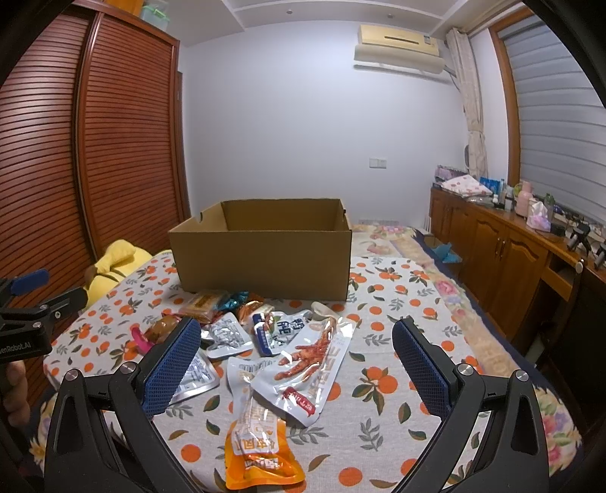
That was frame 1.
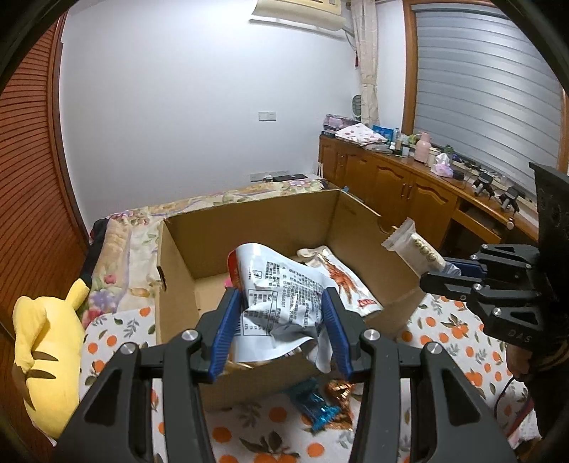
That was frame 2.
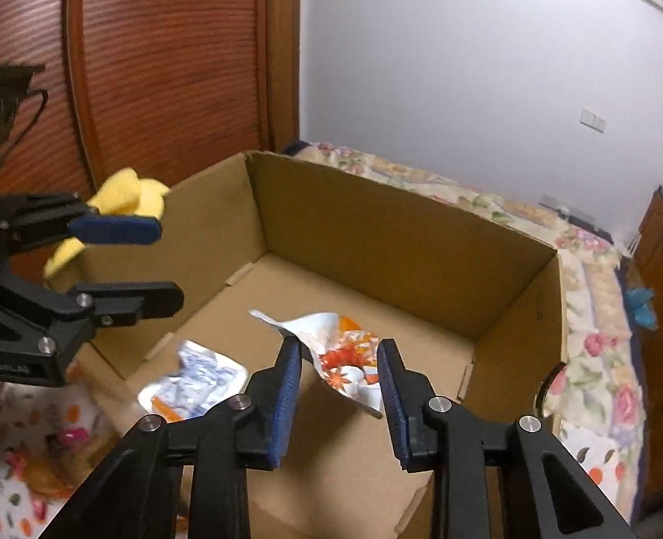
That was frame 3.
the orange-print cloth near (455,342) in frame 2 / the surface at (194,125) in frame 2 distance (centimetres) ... 201.5
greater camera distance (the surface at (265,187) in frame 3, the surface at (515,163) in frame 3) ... surface at (515,163) in frame 3
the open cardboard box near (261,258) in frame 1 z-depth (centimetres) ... 35.2
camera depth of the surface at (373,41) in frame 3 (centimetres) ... 146.8
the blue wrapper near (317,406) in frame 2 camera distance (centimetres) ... 17.6
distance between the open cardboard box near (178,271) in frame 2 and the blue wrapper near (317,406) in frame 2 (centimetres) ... 23.9
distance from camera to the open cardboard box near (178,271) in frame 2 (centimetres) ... 26.9
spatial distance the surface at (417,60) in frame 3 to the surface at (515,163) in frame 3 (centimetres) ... 86.0
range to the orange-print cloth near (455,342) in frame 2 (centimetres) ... 23.6
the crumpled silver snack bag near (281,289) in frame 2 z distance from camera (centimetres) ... 11.2
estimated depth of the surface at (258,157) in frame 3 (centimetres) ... 28.5
